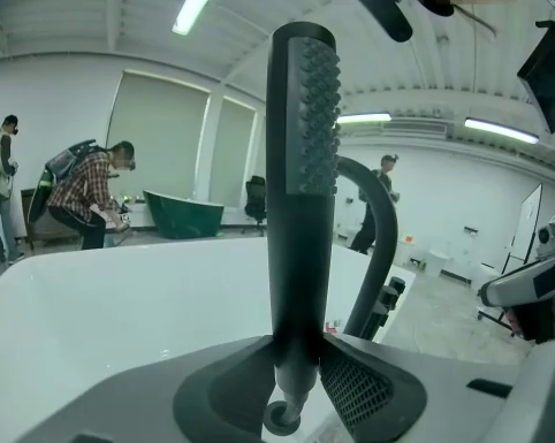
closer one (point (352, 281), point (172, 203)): Point (352, 281)
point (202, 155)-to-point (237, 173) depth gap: 0.59 m
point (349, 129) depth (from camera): 4.02 m
